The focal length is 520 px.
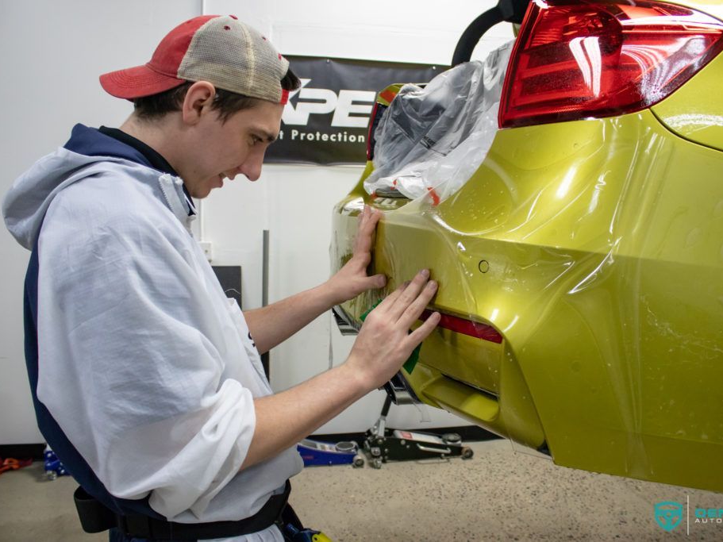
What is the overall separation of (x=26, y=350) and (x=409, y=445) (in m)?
2.40

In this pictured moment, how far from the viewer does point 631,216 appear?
0.72 m

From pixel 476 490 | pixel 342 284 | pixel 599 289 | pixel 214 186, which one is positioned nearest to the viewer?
pixel 599 289

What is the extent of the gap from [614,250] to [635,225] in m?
0.04

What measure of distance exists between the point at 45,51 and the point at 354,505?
9.57 feet

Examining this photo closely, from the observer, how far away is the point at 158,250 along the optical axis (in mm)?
773

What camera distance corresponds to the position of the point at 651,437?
75 cm

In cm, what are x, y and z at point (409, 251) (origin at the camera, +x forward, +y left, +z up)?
(105, -10, 4)

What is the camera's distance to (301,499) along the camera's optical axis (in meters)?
2.61

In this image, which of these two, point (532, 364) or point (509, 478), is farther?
point (509, 478)

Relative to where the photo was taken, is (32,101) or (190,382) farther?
(32,101)

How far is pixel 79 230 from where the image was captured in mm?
747

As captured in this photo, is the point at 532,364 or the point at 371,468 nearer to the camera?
the point at 532,364

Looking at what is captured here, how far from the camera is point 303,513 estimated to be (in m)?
2.48

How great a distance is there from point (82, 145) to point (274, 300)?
7.55ft

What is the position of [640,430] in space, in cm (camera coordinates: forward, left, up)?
(74, -40, -23)

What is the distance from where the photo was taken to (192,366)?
0.77m

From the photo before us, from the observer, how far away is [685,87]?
2.40ft

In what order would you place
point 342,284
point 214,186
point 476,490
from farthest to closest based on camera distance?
point 476,490
point 342,284
point 214,186

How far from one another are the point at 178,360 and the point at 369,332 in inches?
13.5

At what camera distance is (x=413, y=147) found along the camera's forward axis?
1.49 m

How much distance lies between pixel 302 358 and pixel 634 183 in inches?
106

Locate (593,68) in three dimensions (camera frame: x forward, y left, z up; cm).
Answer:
(77, -34, 30)
